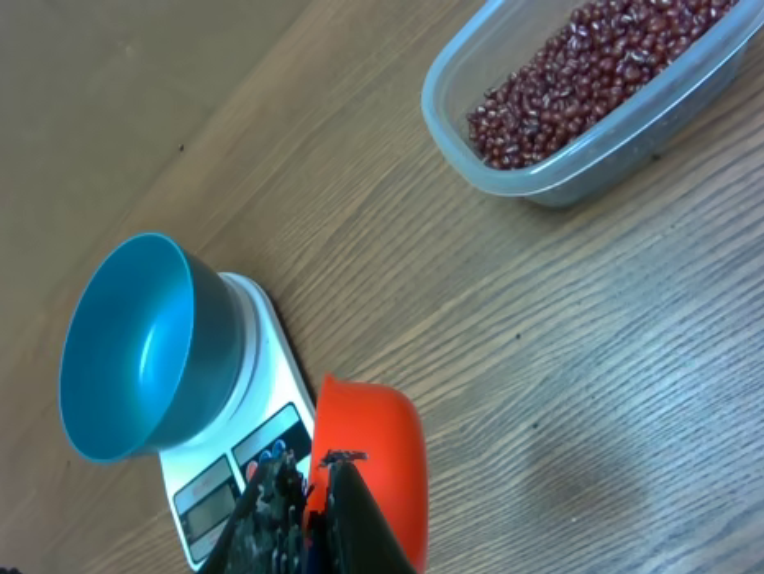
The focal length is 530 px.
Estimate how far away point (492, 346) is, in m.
0.32
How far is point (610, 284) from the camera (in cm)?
28.6
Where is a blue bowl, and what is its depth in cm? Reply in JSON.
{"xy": [151, 353], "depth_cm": 45.8}
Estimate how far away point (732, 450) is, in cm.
23.5
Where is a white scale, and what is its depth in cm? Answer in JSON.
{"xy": [259, 425], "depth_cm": 38.6}
